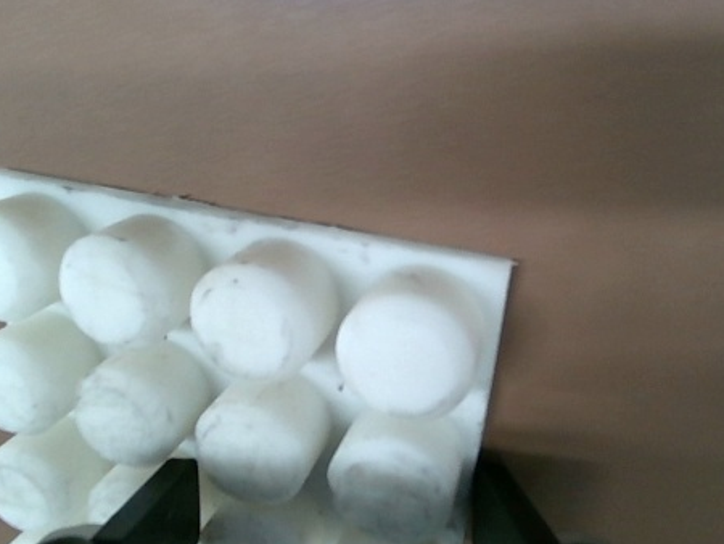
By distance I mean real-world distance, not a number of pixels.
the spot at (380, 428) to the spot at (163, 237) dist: 6.6 centimeters
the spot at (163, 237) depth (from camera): 14.5 centimeters
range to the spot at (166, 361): 15.5 centimeters
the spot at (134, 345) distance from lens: 15.2 centimeters
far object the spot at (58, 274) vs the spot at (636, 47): the spot at (58, 274)
